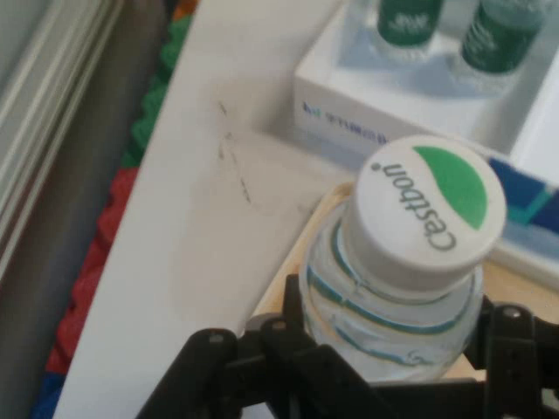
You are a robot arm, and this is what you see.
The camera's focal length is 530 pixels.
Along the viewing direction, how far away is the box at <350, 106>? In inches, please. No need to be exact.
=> Looks like 18 inches.
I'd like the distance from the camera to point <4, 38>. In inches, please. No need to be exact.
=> Maybe 25 inches.
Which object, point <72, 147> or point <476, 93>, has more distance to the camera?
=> Point <72, 147>.
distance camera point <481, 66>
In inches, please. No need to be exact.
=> The depth is 20 inches.
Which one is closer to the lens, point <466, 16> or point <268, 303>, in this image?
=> Point <268, 303>, it seems.
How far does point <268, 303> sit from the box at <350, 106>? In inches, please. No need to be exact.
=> 7 inches or so.
